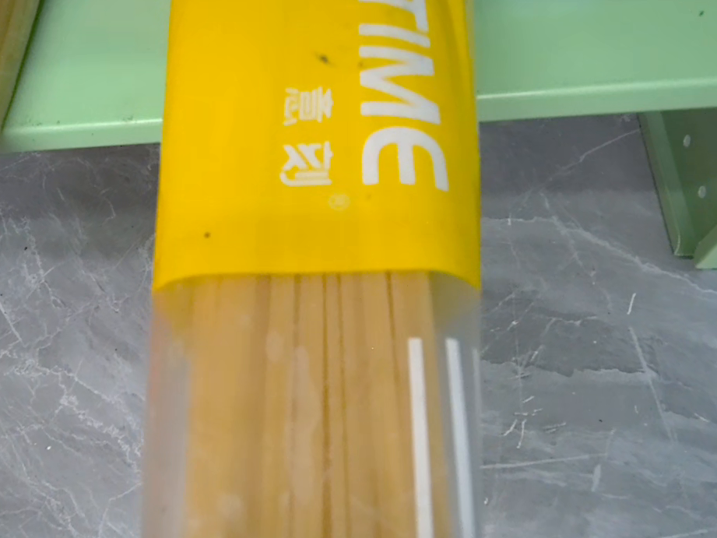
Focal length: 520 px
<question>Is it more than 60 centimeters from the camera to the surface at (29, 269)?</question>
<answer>no</answer>
